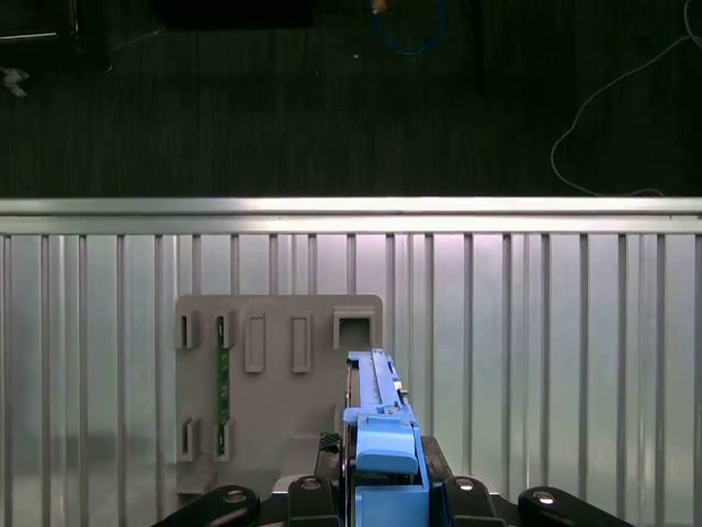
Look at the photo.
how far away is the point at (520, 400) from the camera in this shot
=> 17.6 inches or so.
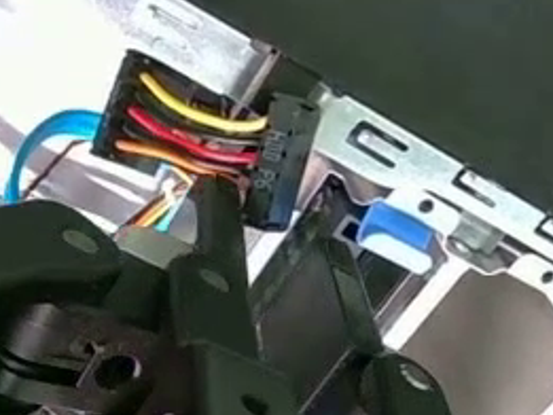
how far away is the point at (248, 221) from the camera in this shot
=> 6.4 inches or so.
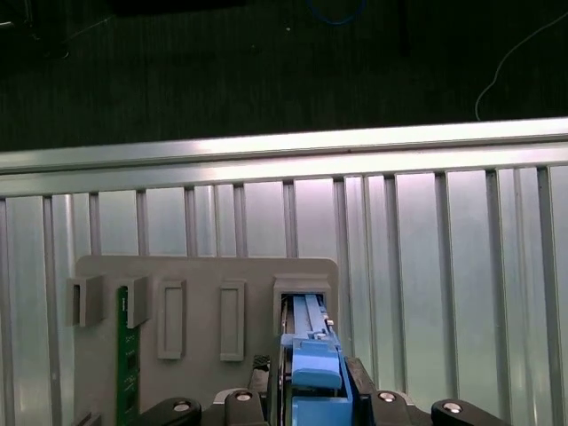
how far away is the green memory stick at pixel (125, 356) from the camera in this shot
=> 10.0 inches or so.
